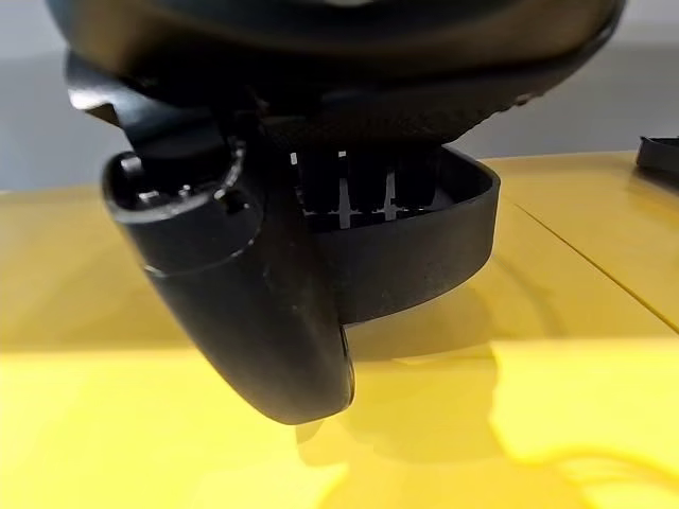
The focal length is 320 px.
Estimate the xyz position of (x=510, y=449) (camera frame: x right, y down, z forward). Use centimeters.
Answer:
(5.8, 6.2, 10.9)

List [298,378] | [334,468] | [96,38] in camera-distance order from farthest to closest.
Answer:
[334,468] > [298,378] > [96,38]

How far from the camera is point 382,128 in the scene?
0.218 feet

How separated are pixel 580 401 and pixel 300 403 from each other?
0.377 feet

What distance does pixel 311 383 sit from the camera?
0.227 feet

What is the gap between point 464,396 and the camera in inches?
4.96

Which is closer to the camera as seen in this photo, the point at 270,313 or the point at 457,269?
the point at 270,313

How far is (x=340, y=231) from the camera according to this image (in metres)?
0.074

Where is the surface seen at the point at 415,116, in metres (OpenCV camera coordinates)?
(0.015, -0.028, 0.061)

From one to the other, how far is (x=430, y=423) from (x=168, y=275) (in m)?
0.107

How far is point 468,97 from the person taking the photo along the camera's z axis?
55 mm

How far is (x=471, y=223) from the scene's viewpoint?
8.9cm

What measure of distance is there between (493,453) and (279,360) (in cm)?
9.0

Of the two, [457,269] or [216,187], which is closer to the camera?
[216,187]

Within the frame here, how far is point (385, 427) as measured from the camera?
0.382 ft

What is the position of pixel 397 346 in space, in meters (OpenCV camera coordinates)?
(0.027, 0.038, 0.148)

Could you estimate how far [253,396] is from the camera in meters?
0.069

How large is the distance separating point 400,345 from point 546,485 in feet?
0.226

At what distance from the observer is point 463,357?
5.55 inches

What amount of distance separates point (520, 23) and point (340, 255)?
5.1 centimetres

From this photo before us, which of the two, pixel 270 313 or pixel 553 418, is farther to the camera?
pixel 553 418

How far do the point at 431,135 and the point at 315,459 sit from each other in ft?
0.347

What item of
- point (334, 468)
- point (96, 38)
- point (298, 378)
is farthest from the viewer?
point (334, 468)
